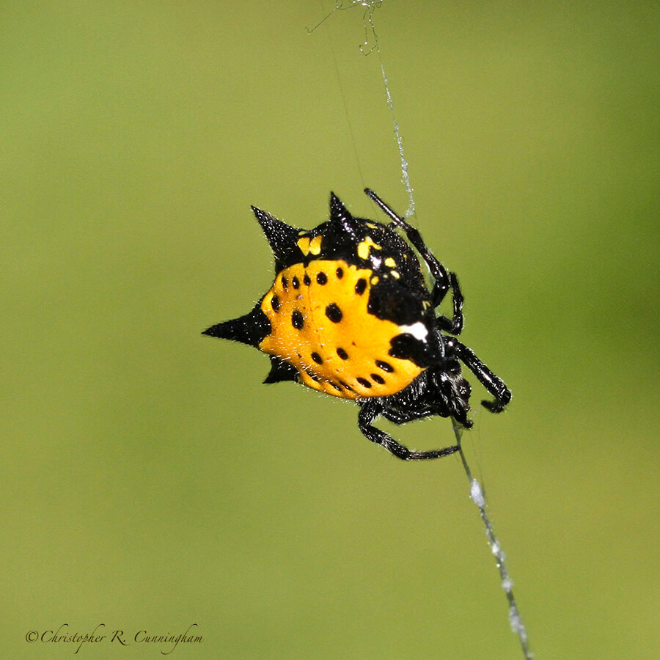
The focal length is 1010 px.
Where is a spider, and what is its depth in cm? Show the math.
Location: (366, 323)
Edge pixels: (254, 210), (500, 411)
Apparent span = √((500 − 254)² + (411 − 210)²) = 318 px
Actual span ≈ 1.0 cm
Distance = focal length × actual span ÷ apparent span = 1010 × 1.0 ÷ 318 = 3.2 cm
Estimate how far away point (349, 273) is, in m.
0.032
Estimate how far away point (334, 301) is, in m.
0.032
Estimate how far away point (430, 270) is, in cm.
3.4
